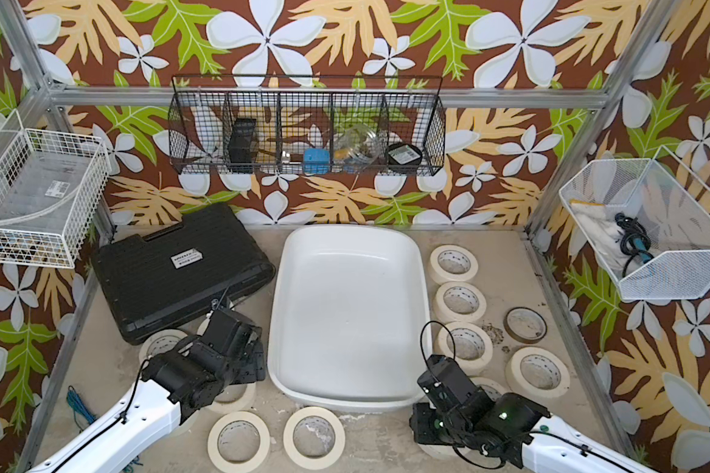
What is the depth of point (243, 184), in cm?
117.6
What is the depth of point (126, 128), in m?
1.037
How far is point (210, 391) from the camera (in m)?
0.576
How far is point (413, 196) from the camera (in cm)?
120.3
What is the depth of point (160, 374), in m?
0.557
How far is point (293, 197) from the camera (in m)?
1.201
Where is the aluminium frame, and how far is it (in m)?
(72, 276), 1.102 m
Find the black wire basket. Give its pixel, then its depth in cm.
(234, 125), 99.5 cm
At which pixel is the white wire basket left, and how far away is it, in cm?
(35, 197), 80.2 cm
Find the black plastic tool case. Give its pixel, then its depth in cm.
(208, 260), 106.8 cm
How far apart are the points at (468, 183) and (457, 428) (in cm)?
72.1
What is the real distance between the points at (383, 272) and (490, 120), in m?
0.430
